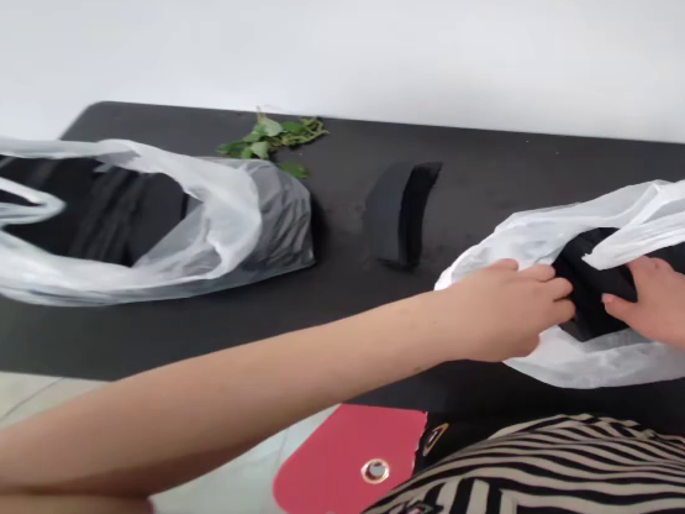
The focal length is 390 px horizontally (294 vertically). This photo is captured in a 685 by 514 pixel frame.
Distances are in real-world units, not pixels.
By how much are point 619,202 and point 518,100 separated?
33.1 cm

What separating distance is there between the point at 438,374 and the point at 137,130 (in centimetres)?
76.6

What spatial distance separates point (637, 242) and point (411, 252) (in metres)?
0.366

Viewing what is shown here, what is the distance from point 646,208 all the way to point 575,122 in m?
0.314

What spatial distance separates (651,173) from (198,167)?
624 millimetres

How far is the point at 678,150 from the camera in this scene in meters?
0.489

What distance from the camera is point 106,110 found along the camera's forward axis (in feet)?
2.951

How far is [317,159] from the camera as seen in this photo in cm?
73.7

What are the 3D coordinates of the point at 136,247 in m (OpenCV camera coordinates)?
(-0.239, -0.021, 0.643)

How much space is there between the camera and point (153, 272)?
0.562 metres

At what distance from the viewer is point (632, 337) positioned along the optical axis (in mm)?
327

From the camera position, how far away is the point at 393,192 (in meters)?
0.615

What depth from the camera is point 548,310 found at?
0.940 ft

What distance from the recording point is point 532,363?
0.349 metres

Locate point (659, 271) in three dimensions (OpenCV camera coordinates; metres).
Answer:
(0.289, 0.025, 0.299)

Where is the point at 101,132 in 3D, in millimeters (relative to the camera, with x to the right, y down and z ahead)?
(-396, -299, 898)

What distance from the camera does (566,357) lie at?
1.118ft
